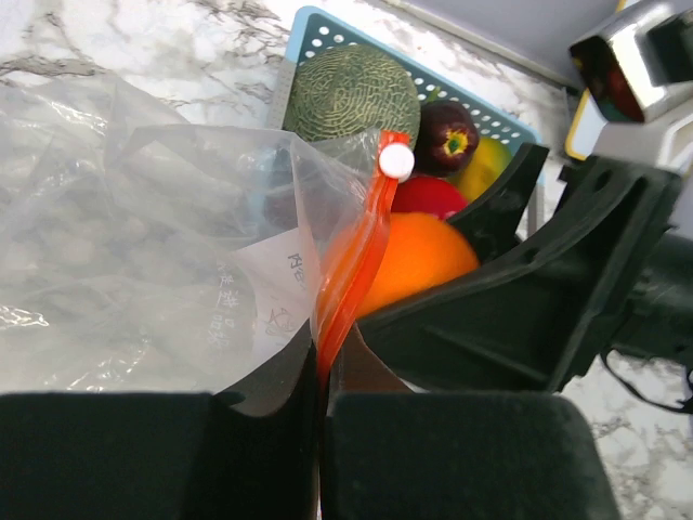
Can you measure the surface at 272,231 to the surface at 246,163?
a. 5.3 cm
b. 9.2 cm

a. 5.3 cm

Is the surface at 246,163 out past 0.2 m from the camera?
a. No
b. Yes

b. Yes

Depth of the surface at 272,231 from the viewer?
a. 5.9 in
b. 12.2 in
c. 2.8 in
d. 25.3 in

b. 12.2 in

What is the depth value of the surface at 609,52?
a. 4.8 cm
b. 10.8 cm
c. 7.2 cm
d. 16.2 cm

d. 16.2 cm

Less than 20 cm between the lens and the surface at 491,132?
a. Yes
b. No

b. No

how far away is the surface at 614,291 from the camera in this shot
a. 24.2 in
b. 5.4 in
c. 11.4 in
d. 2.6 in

b. 5.4 in

